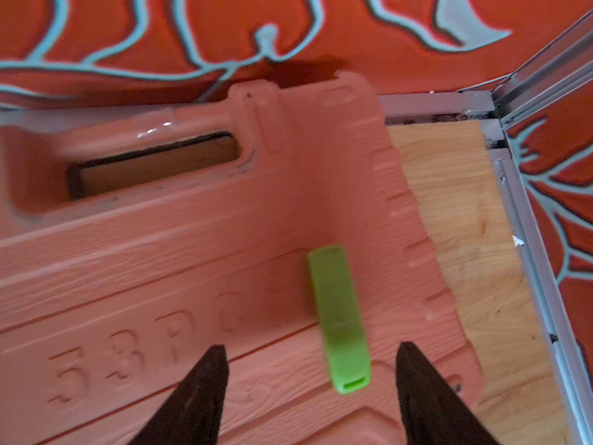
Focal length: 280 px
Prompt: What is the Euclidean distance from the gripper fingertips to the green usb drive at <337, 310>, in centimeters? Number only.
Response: 3.6

